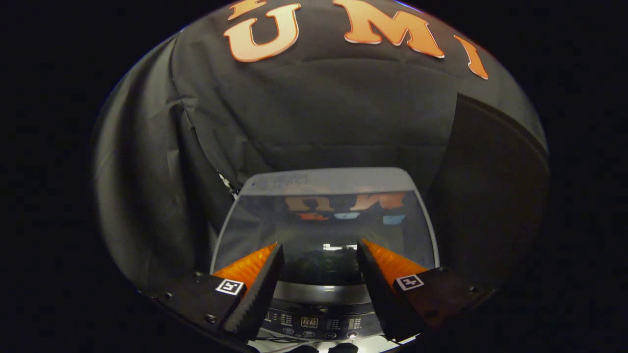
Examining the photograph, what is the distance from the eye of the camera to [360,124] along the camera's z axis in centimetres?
53.0

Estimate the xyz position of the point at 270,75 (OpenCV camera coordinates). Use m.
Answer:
(-0.174, -0.427, 0.428)

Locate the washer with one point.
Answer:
(324,294)

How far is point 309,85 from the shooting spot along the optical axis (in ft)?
1.469

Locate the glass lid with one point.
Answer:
(324,220)

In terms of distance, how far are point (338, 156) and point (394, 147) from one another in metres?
0.236

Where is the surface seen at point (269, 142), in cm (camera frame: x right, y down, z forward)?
(-21.1, -17.9, 64.3)

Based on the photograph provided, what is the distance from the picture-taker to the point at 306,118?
0.544 m

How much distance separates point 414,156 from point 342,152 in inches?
12.50

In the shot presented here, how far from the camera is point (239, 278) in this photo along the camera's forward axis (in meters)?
0.077

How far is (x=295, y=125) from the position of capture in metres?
0.572

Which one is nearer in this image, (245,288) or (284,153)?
(245,288)

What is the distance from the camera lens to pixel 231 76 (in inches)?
16.61

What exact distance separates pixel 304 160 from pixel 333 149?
141 millimetres

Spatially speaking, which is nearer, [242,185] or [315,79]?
[315,79]

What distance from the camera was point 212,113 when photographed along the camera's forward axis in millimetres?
519

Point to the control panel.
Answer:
(314, 323)

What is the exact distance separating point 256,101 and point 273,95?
7.5cm

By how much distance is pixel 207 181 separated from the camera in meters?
0.656
